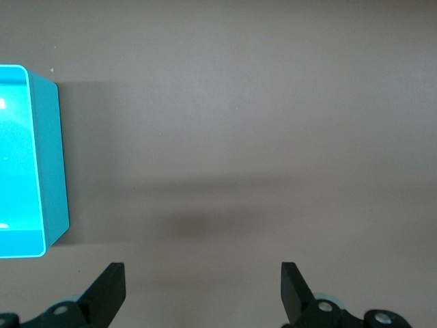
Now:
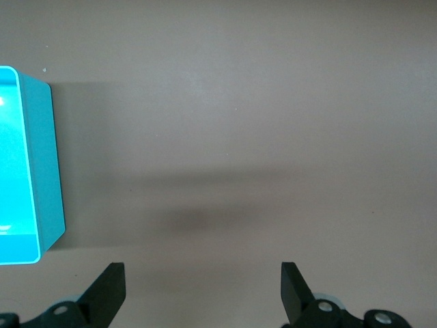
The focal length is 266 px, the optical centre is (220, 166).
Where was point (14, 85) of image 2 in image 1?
[24, 84]
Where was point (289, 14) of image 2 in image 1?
[290, 17]
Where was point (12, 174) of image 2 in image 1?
[19, 171]
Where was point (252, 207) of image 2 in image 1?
[253, 205]
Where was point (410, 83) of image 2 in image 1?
[409, 84]
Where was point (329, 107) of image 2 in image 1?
[329, 108]
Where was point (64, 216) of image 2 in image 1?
[68, 213]
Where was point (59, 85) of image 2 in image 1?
[66, 84]
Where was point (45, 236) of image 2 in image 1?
[50, 231]
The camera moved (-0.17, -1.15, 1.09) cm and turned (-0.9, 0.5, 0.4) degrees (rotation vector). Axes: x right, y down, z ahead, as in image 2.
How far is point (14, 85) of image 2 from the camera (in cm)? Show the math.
Match in image 1: (24, 84)
Lens distortion: small
Without the rotation = (24, 84) rotated by (0.9, -0.5, -0.4) degrees = (19, 80)
Parallax in x = 19 − 14 = 5 px, too small to triangulate
Estimated depth ≈ 49.0 cm
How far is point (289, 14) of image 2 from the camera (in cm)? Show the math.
Match in image 1: (290, 17)
Lens distortion: small
Without the rotation = (290, 17) rotated by (0.9, -0.5, -0.4) degrees = (287, 11)
Parallax in y = 11 − 14 = -3 px, too small to triangulate
Estimated depth ≈ 49.8 cm
